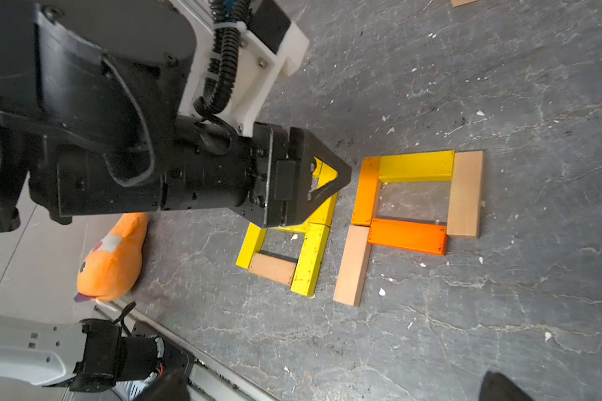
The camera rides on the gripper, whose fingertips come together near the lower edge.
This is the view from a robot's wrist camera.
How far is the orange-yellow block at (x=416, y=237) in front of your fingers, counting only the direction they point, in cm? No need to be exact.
About 23 centimetres along the axis.
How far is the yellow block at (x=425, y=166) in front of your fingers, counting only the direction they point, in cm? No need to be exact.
About 28 centimetres along the axis.
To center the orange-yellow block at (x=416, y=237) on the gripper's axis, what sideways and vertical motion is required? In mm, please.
Go 84 millimetres right and 90 millimetres down.
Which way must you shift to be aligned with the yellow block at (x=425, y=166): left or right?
Right, judging by the image.
